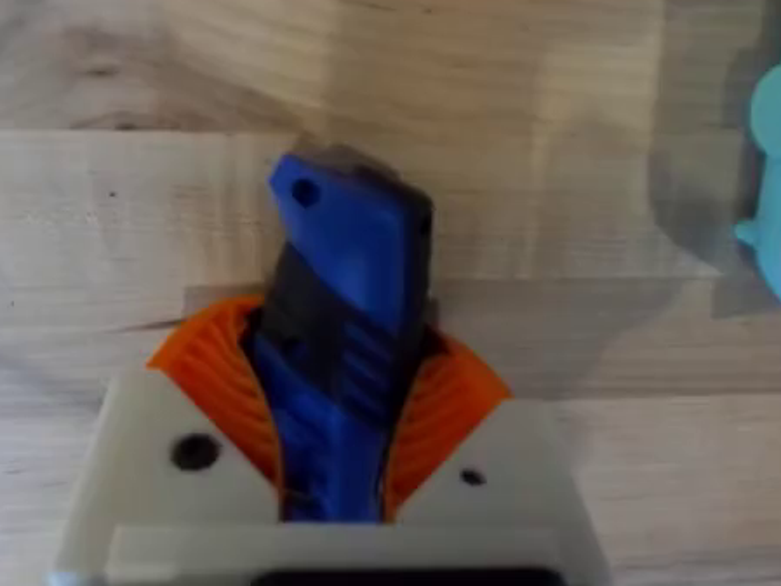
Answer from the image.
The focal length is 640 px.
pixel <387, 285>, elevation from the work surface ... 2.0 inches.
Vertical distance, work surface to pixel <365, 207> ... 1.8 inches.
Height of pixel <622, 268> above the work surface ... 0.0 inches.
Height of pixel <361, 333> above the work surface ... 2.0 inches.
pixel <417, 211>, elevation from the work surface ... 1.8 inches.
